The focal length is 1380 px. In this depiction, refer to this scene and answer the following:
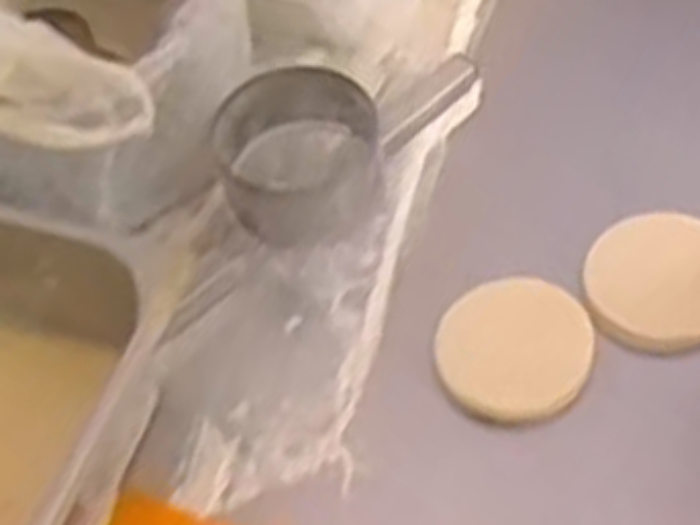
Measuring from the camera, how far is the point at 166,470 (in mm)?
797

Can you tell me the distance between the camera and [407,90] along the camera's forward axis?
97.3 cm

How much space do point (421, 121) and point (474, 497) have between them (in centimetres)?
29.0

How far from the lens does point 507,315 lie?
0.826m

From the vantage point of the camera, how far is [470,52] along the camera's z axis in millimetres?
981

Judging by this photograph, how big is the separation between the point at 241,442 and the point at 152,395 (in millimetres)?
57

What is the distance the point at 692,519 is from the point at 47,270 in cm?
38.7

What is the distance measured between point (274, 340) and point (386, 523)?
5.78 inches

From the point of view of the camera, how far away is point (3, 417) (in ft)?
3.062

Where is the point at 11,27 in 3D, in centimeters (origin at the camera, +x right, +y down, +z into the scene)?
(-18.9, -13.1, 82.1)

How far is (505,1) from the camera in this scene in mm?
1002

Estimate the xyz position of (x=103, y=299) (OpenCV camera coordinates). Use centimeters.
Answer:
(-13.8, 2.2, 79.8)

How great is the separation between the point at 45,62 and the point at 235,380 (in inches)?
8.25

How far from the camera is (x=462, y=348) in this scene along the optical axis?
2.686 feet

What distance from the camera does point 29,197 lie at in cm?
82.3

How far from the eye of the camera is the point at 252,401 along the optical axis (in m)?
0.825

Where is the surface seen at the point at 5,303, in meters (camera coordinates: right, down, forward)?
(-0.201, 0.025, 0.840)

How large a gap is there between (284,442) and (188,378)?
0.074 m
